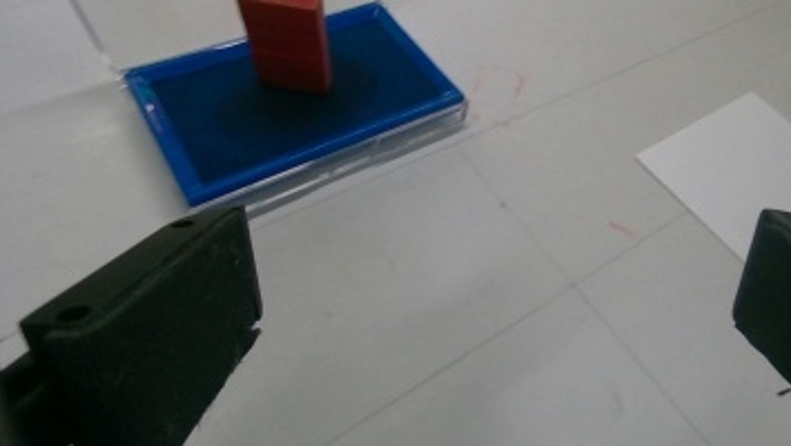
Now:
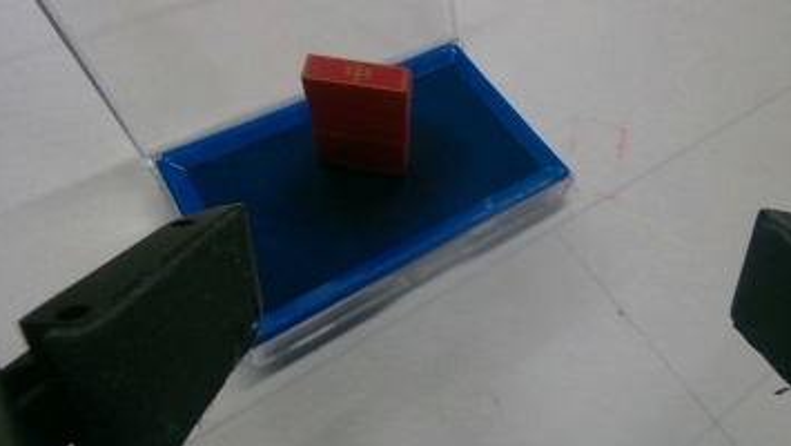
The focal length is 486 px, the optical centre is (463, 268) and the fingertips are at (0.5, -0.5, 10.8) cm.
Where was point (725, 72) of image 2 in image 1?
[613, 38]
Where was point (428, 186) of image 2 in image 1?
[347, 102]
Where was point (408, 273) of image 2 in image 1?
[328, 166]
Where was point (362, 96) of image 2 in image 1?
[285, 14]
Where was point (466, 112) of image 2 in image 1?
[384, 52]
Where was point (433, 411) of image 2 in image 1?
[339, 267]
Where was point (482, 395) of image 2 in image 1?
[380, 258]
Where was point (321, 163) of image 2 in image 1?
[260, 84]
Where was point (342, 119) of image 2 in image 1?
[271, 37]
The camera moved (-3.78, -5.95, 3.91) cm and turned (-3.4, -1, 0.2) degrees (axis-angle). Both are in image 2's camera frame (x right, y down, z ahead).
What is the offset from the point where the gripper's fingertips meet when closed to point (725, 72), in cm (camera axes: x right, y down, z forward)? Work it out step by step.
In image 1: (613, 38)
Lens distortion: small
Without the rotation = (613, 38) rotated by (3.4, 1, -0.2) degrees = (626, 0)
Disparity in x = 626 - 725 = -99 px
Pixels from centre = 626 - 463 = 163 px
Depth = (focal length * move right - pixels from centre * move ahead) / disparity = (486 * (-3.78) - 163 * 3.91) / (-99) = (-1837.08 - 637.33) / (-99) = -2474.41 / (-99) = 25.0 cm
Right of the camera ~ 13.6 cm
Down from the camera ~ -10.2 cm
From the fingertips = (right, down, depth) - fingertips = (13.6, -10.2, 25.0) - (0.5, -0.5, 10.8) = (13.1, -9.7, 14.2) cm
Between the fingers? no
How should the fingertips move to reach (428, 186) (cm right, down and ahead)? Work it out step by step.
In image 1: (347, 102)
Lens distortion: small
Without the rotation = (347, 102) rotated by (3.4, 1, -0.2) degrees = (353, 70)
Disparity in y = 70 - 186 = -116 px
Pixels from centre = 70 - 268 = -198 px
Depth = (focal length * move down - pixels from centre * move ahead) / disparity = (486 * (-5.95) - (-198) * 3.91) / (-116) = (-2891.7 - (-774.18)) / (-116) = -2117.52 / (-116) = 18.3 cm
Right of the camera = (x - centre x) * depth / focal length = (428 - 463) * 18.3 / 486 = -1.3 cm
Down from the camera = (y - centre y) * depth / focal length = (186 - 268) * 18.3 / 486 = -3.1 cm
From the fingertips = (right, down, depth) - fingertips = (-1.3, -3.1, 18.3) - (0.5, -0.5, 10.8) = (-1.8, -2.6, 7.5) cm
Between the fingers? no
